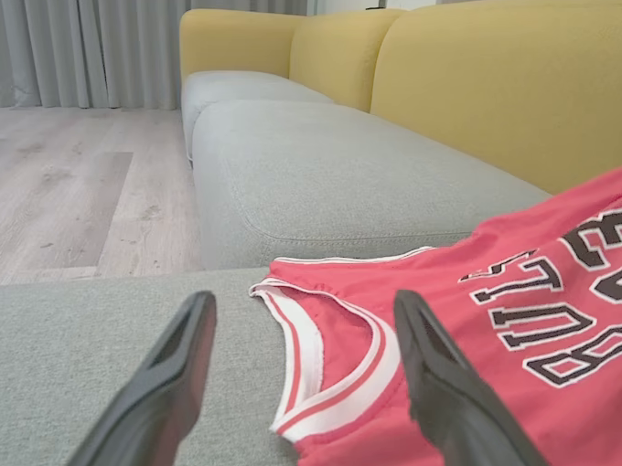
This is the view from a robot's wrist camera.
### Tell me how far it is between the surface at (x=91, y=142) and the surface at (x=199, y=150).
about 4.7ft

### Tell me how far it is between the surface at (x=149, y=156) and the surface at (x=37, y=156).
about 1.6ft

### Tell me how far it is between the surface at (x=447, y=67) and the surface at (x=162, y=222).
about 3.0ft

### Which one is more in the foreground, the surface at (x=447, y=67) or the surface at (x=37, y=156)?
the surface at (x=447, y=67)

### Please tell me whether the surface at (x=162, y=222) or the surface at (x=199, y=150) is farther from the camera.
the surface at (x=162, y=222)

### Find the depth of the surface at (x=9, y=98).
about 10.0ft

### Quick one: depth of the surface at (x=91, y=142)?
about 7.4ft

